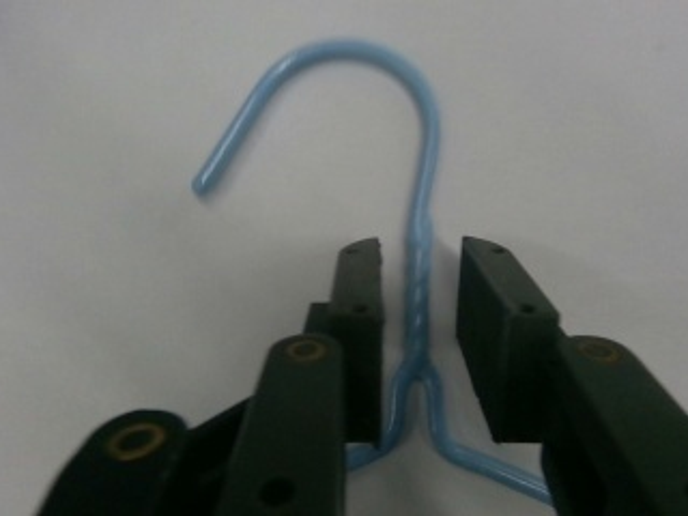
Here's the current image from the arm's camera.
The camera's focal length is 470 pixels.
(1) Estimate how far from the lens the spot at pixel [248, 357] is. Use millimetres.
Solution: ~117 millimetres.
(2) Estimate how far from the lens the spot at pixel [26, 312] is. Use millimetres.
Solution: ~125 millimetres.
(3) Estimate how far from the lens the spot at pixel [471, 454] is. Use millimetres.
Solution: ~107 millimetres.
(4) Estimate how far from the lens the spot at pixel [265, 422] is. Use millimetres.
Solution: ~56 millimetres.
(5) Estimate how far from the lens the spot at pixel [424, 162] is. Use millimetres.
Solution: ~119 millimetres.
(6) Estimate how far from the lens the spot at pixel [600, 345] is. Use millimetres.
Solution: ~66 millimetres.
